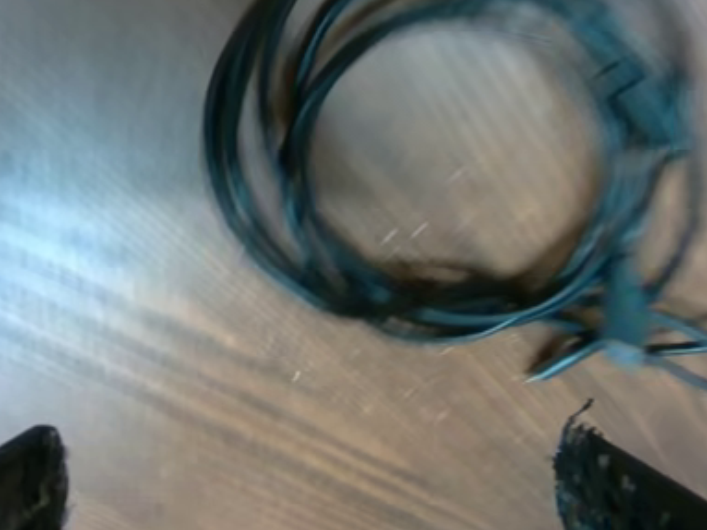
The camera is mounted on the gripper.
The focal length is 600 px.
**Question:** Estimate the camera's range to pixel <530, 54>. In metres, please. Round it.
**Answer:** It's roughly 0.18 metres from the lens.

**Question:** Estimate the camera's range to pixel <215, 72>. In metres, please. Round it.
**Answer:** It's roughly 0.17 metres from the lens.

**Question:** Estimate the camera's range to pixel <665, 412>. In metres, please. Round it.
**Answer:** It's roughly 0.28 metres from the lens.

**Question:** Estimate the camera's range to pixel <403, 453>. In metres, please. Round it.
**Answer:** It's roughly 0.28 metres from the lens.

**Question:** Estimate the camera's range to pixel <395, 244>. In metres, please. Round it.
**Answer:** It's roughly 0.21 metres from the lens.

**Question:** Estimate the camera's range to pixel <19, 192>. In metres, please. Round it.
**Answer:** It's roughly 0.18 metres from the lens.

